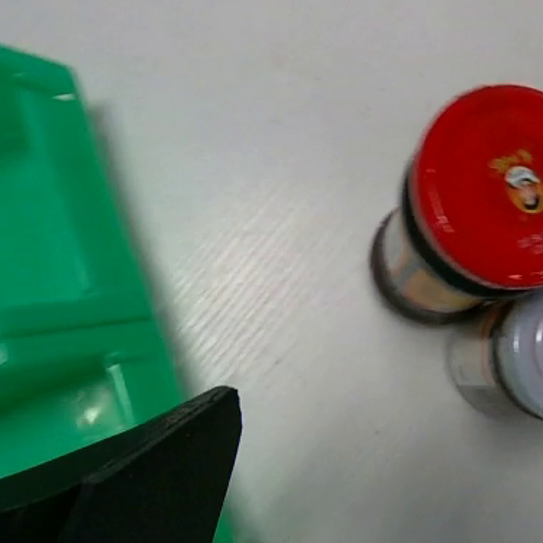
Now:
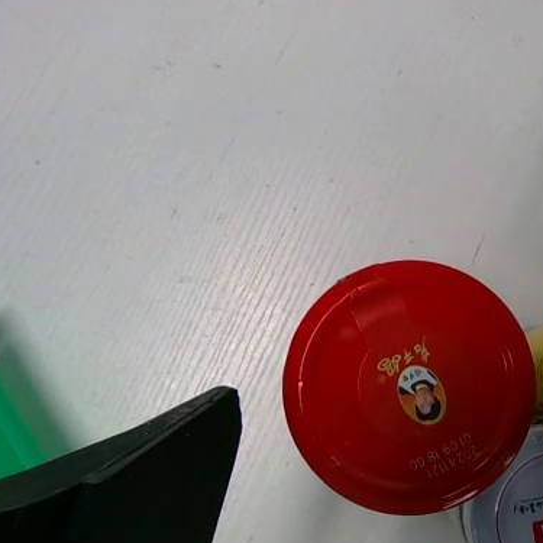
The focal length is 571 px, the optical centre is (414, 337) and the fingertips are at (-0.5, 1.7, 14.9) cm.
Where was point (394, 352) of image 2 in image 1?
[505, 155]
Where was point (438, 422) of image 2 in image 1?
[538, 212]
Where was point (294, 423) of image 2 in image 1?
[420, 192]
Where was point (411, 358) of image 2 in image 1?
[518, 161]
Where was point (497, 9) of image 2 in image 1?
out of view
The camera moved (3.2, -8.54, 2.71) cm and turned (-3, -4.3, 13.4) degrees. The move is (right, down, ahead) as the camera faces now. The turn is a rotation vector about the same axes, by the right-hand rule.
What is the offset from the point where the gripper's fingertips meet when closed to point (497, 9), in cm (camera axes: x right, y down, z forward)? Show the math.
Match in image 1: out of view, so can't triangulate
Depth ≈ 29.9 cm
Right of the camera ≈ 4.4 cm
Down from the camera ≈ -17.4 cm
Offset = (right, down, depth) − fingertips = (4.4, -17.4, 29.9) − (-0.5, 1.7, 14.9) = (4.9, -19.1, 15.0) cm
Would closing now pinch that exact spot? no
